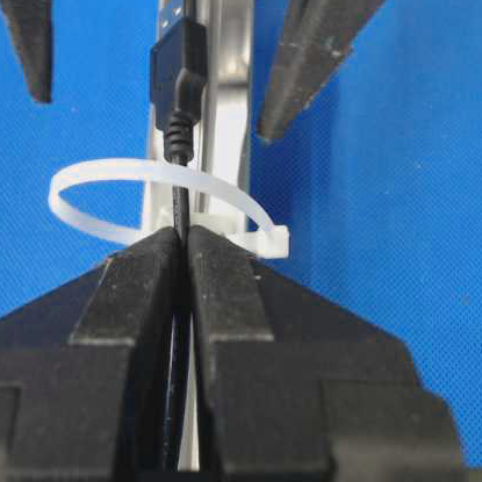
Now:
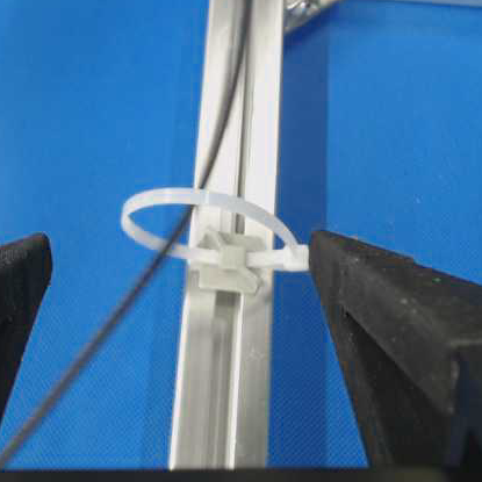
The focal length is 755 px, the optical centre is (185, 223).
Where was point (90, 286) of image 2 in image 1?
[25, 278]
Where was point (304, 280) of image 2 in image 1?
[284, 265]
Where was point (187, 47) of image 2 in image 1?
out of view
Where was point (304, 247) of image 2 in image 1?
[284, 230]
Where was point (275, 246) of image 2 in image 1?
[248, 229]
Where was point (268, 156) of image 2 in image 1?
[238, 116]
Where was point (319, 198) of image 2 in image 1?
[300, 166]
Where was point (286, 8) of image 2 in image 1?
out of view
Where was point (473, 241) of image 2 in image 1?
[481, 213]
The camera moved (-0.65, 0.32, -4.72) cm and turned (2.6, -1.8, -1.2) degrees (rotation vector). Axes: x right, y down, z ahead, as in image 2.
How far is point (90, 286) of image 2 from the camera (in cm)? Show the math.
Same point in image 1: (25, 278)
Lens distortion: small
With the camera's turn undone = (25, 278) rotated by (-2.6, 1.8, 1.2) degrees = (48, 309)
Parallax in x = 48 - 90 = -42 px
Pixels from centre = 48 - 185 = -137 px
Depth = (focal length · move right - pixels from centre · move ahead) / parallax = (755 · (-0.65) - (-137) · (-4.72)) / (-42) = (-490.75 - 646.64) / (-42) = -1137.39 / (-42) = 27.1 cm
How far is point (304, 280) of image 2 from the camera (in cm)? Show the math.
Same point in image 1: (284, 265)
Lens distortion: small
With the camera's turn undone = (284, 265) rotated by (-2.6, 1.8, 1.2) degrees = (307, 302)
Parallax in y = 302 - 280 = 22 px
Pixels from centre = 302 - 223 = 79 px
Depth = (focal length · move down - pixels from centre · move ahead) / parallax = (755 · 0.32 - 79 · (-4.72)) / 22 = (241.6 - (-372.88)) / 22 = 614.48 / 22 = 27.9 cm
